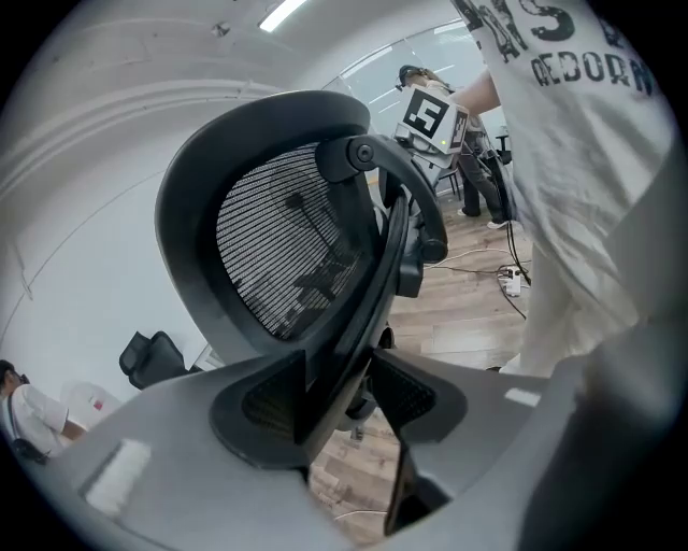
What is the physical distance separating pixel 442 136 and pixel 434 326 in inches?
41.32

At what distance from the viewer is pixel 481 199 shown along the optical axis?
1611mm

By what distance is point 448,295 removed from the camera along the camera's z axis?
1.03 m

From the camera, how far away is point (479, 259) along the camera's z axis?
1.07 m

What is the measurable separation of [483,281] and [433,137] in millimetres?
1200

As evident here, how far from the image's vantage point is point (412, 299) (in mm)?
1193

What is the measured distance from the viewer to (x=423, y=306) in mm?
1096

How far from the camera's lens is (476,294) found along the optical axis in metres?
0.91

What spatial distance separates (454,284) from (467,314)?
0.908ft

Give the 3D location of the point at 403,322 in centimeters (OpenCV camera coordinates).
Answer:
(43.5, 36.5, 108.6)

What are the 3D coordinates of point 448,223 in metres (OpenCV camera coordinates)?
(1.230, -0.556, 1.643)

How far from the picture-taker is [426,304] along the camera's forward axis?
1.09 metres

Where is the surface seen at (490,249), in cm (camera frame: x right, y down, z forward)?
(124.4, -18.6, 107.6)

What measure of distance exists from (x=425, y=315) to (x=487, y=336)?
41.7 cm

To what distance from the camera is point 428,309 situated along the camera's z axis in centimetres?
105.1

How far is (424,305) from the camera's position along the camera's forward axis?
3.592 feet
